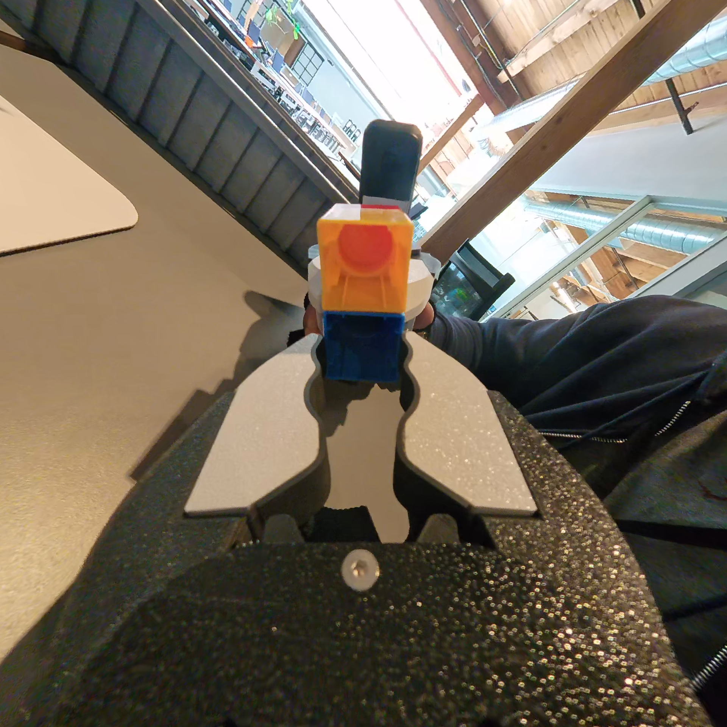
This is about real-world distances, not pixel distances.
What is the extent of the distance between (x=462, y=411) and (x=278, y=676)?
0.217 ft

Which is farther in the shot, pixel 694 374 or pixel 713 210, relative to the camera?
pixel 713 210

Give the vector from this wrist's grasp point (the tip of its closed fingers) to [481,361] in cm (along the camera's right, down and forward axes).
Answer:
(18.3, 0.8, 33.1)

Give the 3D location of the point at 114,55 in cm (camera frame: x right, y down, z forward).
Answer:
(-24.0, -29.6, 29.4)

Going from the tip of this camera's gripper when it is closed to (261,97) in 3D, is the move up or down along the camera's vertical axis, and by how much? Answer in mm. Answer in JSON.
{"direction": "up", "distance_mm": 419}

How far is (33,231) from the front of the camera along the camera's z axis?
0.517ft

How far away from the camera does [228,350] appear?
21.2 centimetres

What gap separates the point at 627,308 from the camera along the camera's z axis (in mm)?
381

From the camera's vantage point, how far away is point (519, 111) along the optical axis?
380.4 centimetres

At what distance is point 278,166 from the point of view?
34.5 cm

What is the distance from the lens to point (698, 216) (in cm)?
264.1

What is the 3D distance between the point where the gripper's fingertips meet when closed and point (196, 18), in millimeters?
632

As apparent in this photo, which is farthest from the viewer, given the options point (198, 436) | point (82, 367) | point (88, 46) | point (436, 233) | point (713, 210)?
point (713, 210)

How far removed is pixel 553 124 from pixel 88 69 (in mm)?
1820

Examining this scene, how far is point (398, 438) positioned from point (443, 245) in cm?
184.6

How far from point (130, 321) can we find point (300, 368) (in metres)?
0.130

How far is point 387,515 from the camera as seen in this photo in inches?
8.75

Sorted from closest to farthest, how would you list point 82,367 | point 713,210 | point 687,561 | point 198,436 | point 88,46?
1. point 198,436
2. point 82,367
3. point 687,561
4. point 88,46
5. point 713,210

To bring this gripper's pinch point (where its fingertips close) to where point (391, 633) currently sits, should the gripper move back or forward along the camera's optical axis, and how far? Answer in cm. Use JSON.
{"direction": "back", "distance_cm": 10.0}

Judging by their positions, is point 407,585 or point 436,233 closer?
point 407,585

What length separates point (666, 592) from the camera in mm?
230

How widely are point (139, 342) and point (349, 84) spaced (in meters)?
6.597

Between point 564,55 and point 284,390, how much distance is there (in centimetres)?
555.0

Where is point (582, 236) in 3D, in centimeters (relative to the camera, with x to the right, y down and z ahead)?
(284.5, -165.2, 395.5)

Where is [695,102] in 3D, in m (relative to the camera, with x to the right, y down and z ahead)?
(2.942, -2.320, 2.707)

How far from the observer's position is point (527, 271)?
3811mm

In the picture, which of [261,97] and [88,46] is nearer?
[88,46]
